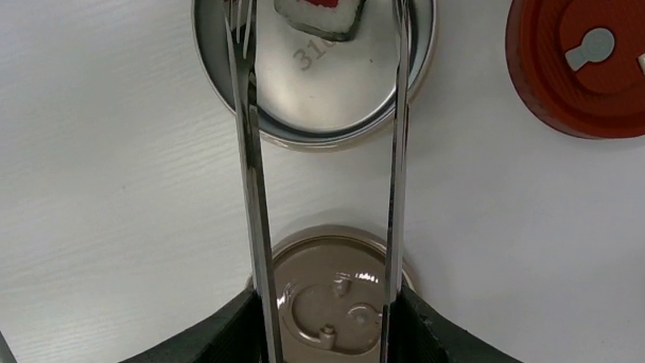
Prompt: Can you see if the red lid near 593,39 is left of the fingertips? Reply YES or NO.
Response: NO.

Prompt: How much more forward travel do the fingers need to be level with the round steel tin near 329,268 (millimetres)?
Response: Around 71mm to go.

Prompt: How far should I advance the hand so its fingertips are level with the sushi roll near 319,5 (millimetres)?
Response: 133mm forward.

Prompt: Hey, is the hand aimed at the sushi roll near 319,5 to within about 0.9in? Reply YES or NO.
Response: NO.

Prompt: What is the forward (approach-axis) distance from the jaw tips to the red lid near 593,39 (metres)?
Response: That'd be 0.131m.

